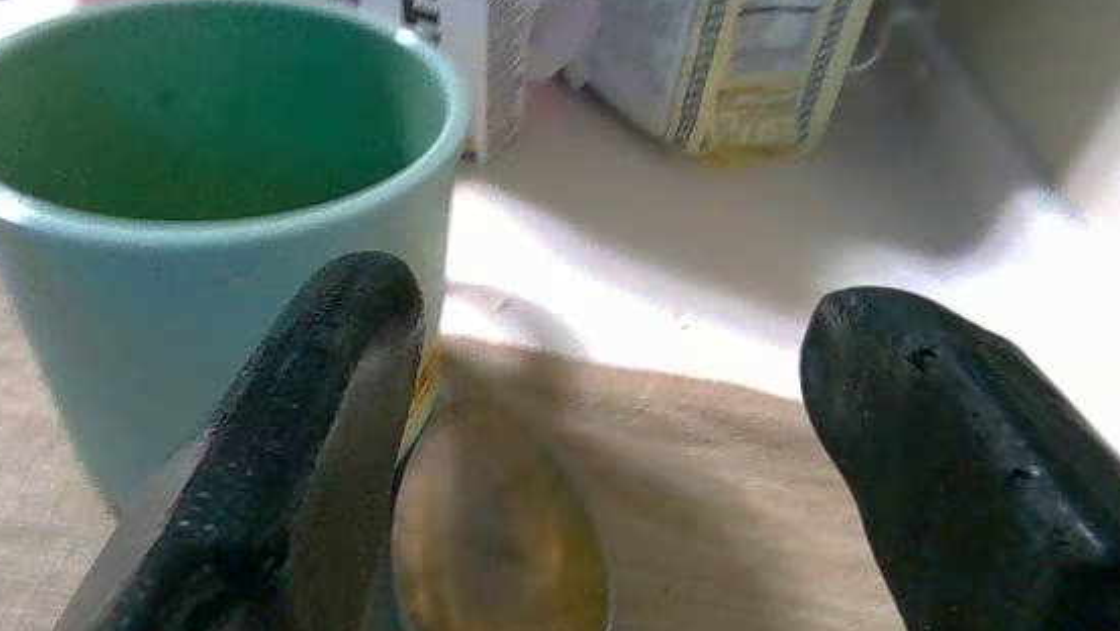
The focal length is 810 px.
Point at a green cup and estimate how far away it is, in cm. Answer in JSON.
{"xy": [162, 158], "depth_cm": 16.0}
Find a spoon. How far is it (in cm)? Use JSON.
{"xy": [500, 579], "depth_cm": 14.5}
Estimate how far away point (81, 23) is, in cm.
14.1
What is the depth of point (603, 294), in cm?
22.0
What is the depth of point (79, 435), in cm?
14.1
